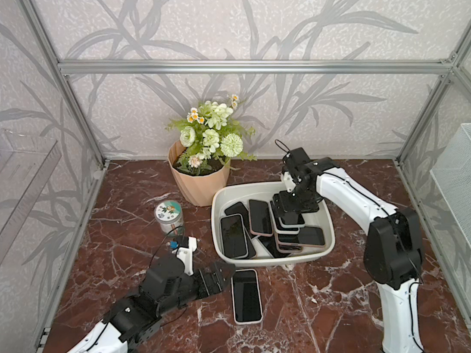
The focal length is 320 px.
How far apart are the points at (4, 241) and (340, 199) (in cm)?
68.0
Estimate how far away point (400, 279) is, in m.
0.574
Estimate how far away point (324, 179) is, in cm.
68.9
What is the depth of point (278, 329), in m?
0.833
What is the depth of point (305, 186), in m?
0.749
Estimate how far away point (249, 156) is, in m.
0.936
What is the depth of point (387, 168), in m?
1.211
